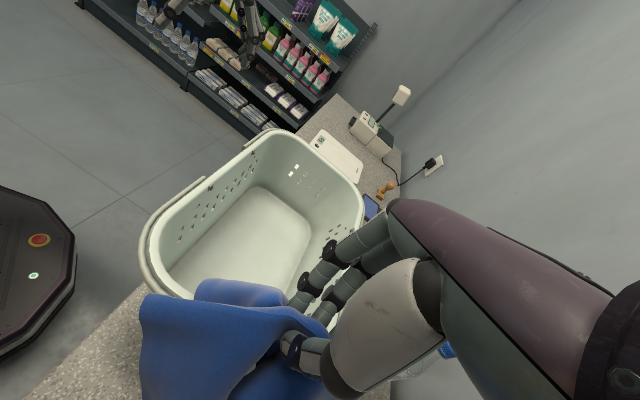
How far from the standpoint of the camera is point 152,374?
163mm

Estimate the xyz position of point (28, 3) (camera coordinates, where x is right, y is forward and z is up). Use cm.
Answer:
(-189.8, 157.2, 127.9)

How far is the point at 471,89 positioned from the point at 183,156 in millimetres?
1731

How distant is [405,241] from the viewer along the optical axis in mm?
98

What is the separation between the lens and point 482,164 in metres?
0.745

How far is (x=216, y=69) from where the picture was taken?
6.892 feet

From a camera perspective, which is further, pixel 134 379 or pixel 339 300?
pixel 134 379

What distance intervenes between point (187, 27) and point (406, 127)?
2.004 m

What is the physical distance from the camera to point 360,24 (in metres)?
1.698

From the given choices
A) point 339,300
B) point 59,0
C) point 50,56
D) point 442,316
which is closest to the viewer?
point 442,316

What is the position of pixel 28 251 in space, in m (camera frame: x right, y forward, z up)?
(-0.924, 0.765, -0.163)

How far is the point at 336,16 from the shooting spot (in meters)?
1.620

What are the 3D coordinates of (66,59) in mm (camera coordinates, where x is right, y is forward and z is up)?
(-1581, 1506, 876)

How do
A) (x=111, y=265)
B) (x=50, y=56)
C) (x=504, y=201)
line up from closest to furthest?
(x=504, y=201), (x=111, y=265), (x=50, y=56)

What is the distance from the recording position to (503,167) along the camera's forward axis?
662 mm

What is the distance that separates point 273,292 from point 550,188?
24.53 inches

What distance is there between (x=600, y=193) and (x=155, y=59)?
2.558 meters

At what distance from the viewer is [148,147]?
1496mm

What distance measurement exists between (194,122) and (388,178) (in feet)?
5.086

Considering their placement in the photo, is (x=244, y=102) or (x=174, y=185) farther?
(x=244, y=102)

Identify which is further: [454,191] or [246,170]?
[454,191]

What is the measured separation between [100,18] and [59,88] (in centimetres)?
88.8

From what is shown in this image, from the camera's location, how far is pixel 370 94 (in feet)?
6.586
